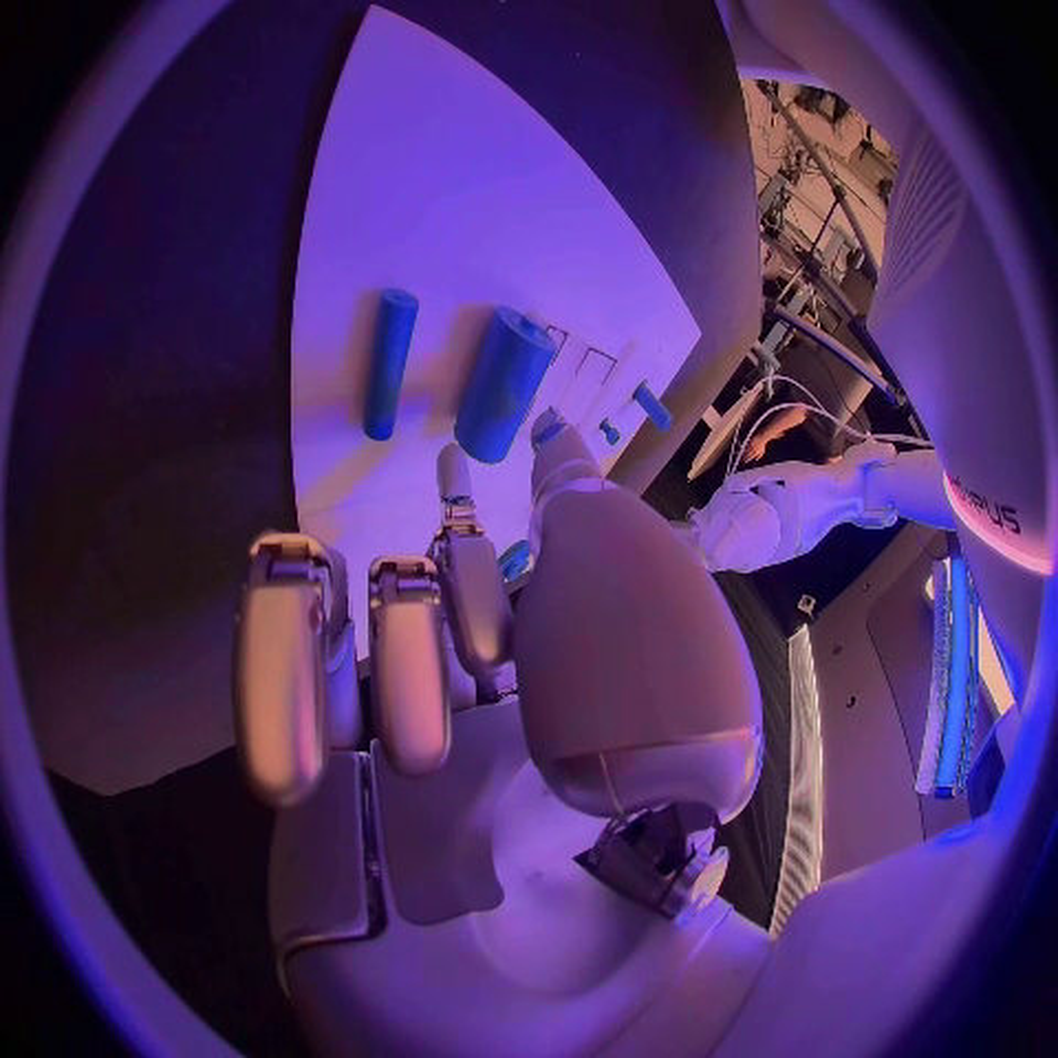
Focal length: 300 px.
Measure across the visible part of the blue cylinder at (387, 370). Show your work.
Actual size ≈ 5.1 cm
Edges: (377, 440), (400, 289)
Size in the image = √((400 − 377)² + (440 − 289)²) = 153 px
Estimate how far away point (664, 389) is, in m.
0.333
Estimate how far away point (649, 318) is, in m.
0.210
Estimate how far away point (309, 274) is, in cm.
7.1
